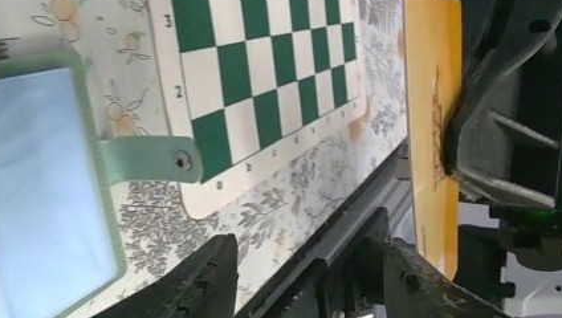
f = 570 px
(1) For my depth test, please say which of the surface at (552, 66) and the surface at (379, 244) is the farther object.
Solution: the surface at (379, 244)
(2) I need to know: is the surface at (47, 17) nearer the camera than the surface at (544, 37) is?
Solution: no
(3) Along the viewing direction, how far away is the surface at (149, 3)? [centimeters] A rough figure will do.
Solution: 29 centimeters
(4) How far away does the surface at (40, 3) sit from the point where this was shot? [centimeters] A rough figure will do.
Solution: 23 centimeters
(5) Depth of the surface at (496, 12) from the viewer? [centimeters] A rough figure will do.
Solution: 22 centimeters
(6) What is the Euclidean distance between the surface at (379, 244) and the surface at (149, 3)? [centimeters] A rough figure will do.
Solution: 36 centimeters
